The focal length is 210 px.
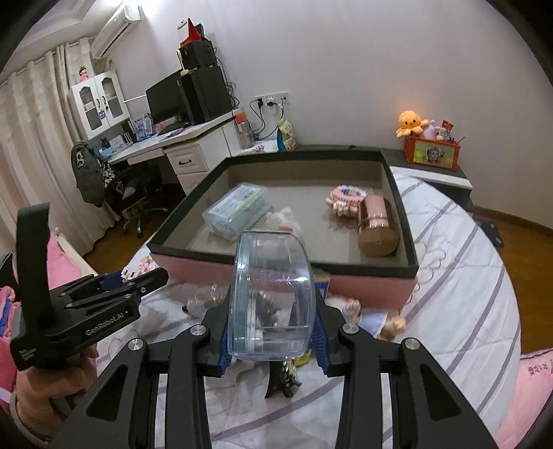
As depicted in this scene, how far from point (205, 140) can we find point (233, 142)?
273 mm

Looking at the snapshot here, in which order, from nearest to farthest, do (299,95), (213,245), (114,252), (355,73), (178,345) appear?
1. (178,345)
2. (213,245)
3. (355,73)
4. (299,95)
5. (114,252)

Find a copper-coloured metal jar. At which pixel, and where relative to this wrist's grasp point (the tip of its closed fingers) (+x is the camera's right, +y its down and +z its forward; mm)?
(377, 228), offset (98, -45, 55)

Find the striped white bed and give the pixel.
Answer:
(460, 263)

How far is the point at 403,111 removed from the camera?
3.018 feet

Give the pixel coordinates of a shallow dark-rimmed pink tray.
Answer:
(408, 266)

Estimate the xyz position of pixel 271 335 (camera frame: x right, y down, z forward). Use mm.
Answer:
(0, 41, 81)

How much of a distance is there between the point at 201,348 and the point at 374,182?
1.087 feet

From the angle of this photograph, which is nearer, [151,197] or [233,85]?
[233,85]

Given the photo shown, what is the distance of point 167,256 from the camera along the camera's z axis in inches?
8.48

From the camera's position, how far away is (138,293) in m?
0.146

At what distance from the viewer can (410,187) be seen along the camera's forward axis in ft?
0.937

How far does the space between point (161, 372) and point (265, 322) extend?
49 millimetres

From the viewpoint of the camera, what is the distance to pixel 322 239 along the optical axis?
0.245 meters

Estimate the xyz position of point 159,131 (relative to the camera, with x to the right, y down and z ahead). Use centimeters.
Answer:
(-108.1, -101.5, 165.2)

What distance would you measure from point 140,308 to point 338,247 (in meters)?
0.251

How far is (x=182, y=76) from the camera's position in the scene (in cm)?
92.7

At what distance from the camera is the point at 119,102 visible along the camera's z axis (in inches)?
59.78

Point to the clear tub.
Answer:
[273,301]

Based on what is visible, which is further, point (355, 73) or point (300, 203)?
point (355, 73)

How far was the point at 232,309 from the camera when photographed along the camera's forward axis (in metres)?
0.084

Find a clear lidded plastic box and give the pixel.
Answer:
[235,211]
